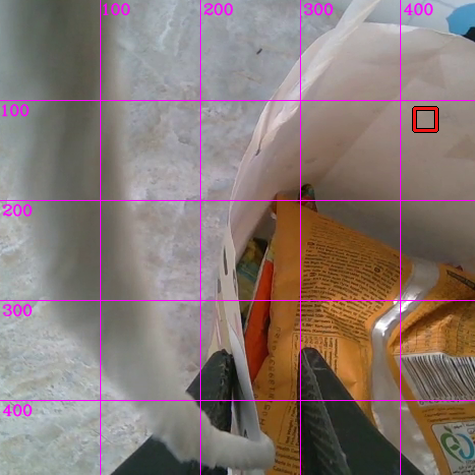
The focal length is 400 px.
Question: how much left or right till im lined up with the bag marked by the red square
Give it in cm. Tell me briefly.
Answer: Best guess: 6.1 cm right.

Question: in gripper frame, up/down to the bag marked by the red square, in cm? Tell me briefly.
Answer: I'd say 4.2 cm up.

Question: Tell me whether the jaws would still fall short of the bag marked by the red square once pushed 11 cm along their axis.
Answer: nope

